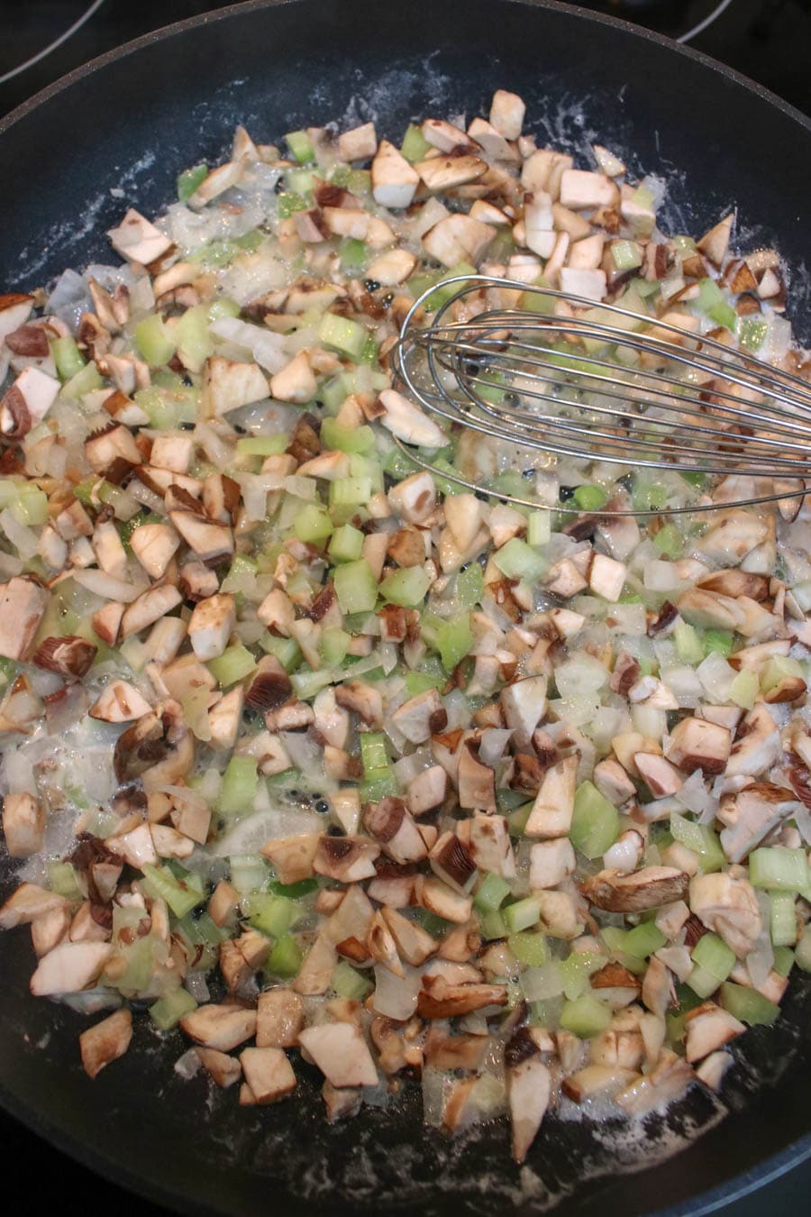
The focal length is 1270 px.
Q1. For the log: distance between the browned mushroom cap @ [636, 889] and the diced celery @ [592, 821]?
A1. The distance is about 0.023 m.

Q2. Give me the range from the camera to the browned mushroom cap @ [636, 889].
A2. About 0.333 m.

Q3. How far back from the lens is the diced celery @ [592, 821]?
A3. 0.348 m or so.

